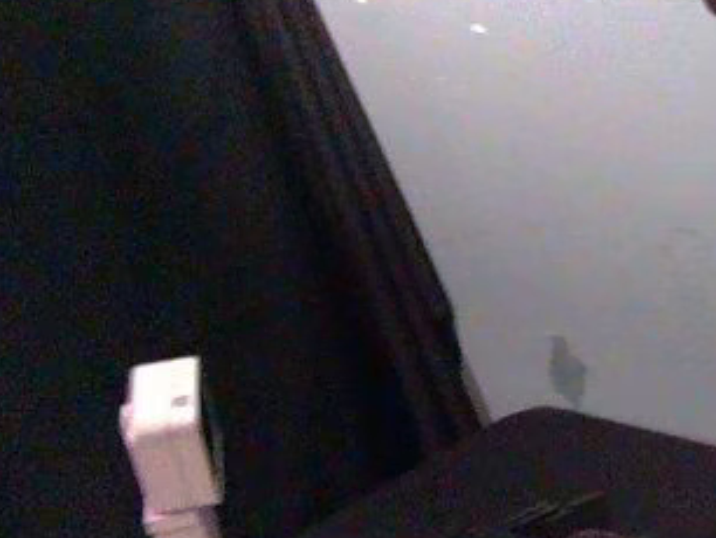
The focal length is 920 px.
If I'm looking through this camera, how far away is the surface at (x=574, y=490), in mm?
733 mm
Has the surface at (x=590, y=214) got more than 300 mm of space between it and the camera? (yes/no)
yes
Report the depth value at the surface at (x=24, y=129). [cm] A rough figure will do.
91 cm
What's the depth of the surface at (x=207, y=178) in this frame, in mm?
974 mm
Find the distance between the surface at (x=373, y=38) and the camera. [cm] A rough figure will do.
94 cm
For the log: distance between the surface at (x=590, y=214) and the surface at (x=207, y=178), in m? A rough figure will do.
0.41 m
